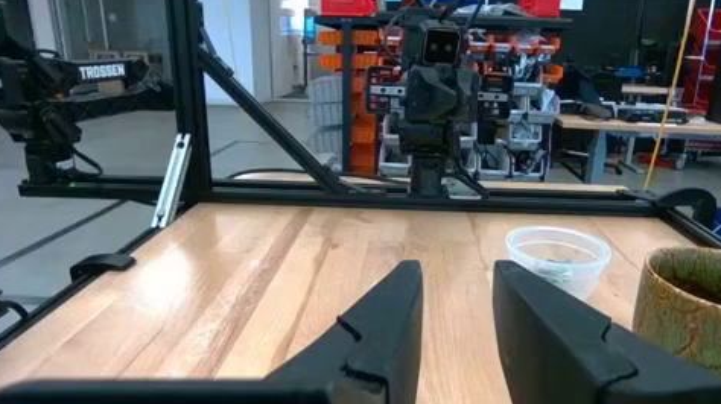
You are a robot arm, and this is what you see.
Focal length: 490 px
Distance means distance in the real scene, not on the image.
How long would a straight line from point (350, 176) to point (134, 31) be? Tell me briefly.
roughly 17.1 ft
whether point (134, 31) is farther from the viewer than point (662, 255)
Yes
Compare the depth of point (79, 6) and point (703, 129). Which is farther? Answer in a sentence.
I think point (79, 6).
In this picture, how far from the camera is point (701, 69)? Answer in a sentence.
It's roughly 10.2 ft from the lens.
How far is point (350, 176) from where the picture was taken? Tell me briefly.
Around 2.9 ft.
Checking: how far is point (703, 129) from point (79, 6)? Tell me briefly.
About 18.4 ft, straight-line.
How far does point (654, 216) lie from the point of view of this shot? Tell me briefly.
2.4 ft, roughly.
